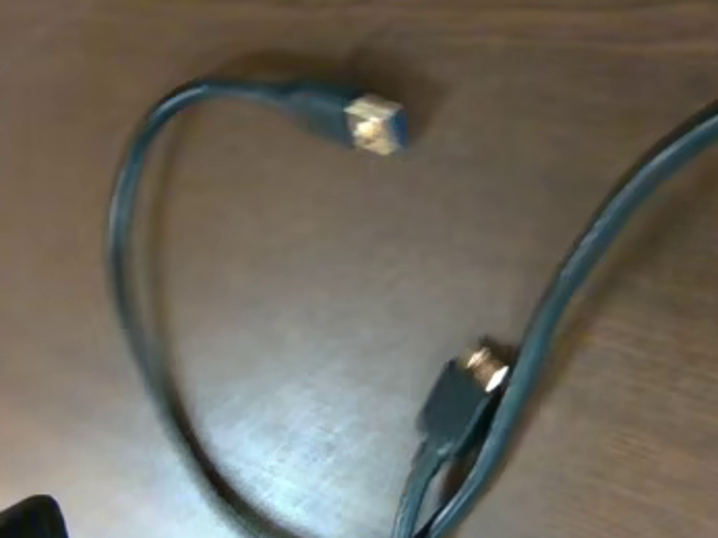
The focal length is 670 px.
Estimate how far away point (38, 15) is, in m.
0.255
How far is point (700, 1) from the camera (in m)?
0.129
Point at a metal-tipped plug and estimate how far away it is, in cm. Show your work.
Position in the image: (379, 127)
Opposite edges: (348, 124), (404, 124)
Apparent size = 404 - 348 = 56 px
True size: about 1.4 cm
Distance from the camera = focal length * true size / apparent size = 670 * 1.4 / 56 = 16.7 cm
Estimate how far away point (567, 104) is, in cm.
14.7
